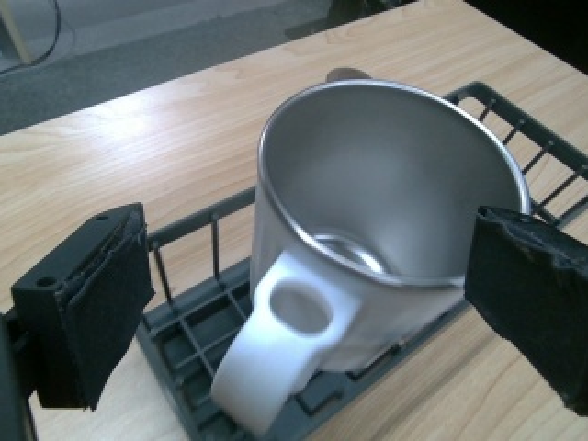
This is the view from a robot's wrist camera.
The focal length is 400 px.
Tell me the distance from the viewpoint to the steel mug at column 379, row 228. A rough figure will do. 192 mm.
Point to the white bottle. The camera can't see the white bottle from here.
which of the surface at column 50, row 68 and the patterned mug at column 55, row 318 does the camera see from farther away I don't see the patterned mug anywhere in the frame.
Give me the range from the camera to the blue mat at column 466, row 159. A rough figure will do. I can't answer that: there isn't a blue mat in the photo.
